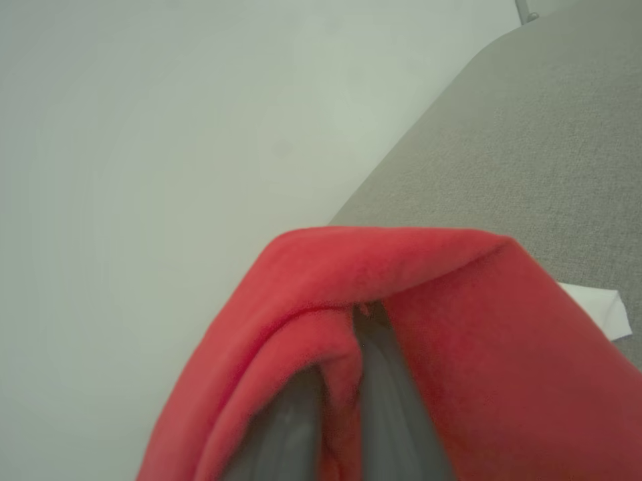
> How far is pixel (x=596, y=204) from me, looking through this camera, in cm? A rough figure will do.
That's 20 centimeters.
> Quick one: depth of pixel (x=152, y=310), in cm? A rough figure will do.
39 centimeters from the camera.
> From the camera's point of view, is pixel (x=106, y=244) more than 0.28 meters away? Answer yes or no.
Yes.
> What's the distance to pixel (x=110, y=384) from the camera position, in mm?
374 millimeters, roughly.
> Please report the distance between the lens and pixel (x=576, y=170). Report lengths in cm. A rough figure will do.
Depth: 23 centimeters.
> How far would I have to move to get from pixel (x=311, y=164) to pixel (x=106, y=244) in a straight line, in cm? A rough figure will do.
The distance is about 28 centimeters.
